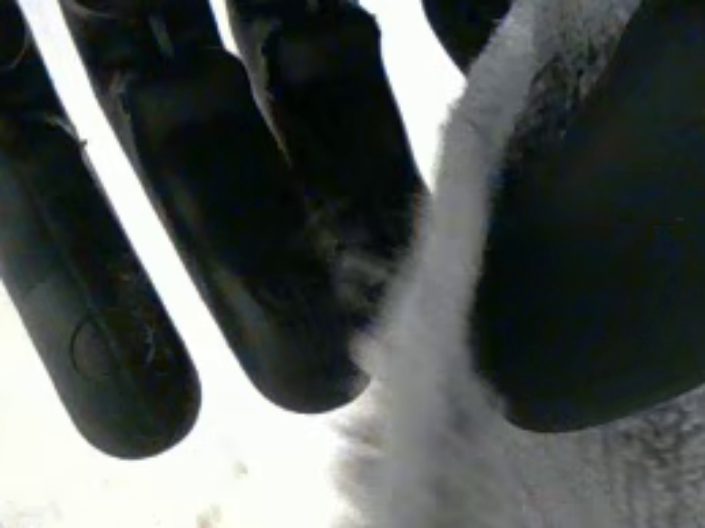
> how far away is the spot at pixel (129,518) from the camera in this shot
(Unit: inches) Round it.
roughly 26 in
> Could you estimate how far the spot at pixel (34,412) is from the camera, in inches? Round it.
roughly 29 in
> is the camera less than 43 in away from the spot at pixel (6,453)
yes
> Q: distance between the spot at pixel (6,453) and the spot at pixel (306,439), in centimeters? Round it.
roughly 20 cm
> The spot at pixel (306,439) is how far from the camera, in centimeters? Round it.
roughly 68 cm
